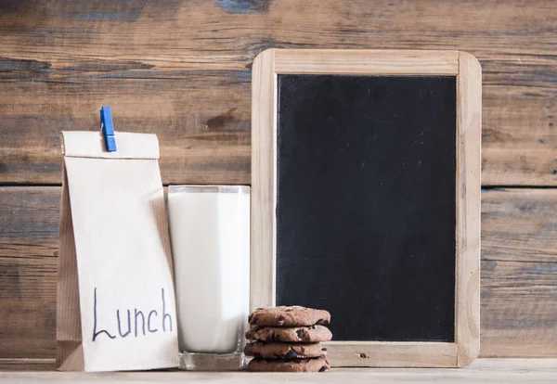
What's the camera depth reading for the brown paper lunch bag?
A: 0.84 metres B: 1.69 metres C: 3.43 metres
A
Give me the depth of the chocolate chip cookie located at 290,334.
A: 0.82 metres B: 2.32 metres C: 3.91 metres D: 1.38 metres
A
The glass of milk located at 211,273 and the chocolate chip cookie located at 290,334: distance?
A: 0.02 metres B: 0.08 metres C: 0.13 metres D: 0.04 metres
B
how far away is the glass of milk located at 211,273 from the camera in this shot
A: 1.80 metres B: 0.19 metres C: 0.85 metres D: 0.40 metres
C
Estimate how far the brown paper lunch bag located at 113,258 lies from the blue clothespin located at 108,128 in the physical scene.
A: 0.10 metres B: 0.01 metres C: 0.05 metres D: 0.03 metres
A
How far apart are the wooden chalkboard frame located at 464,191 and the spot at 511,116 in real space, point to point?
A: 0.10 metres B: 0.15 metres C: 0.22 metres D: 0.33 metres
A
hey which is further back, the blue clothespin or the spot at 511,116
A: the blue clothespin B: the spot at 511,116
B
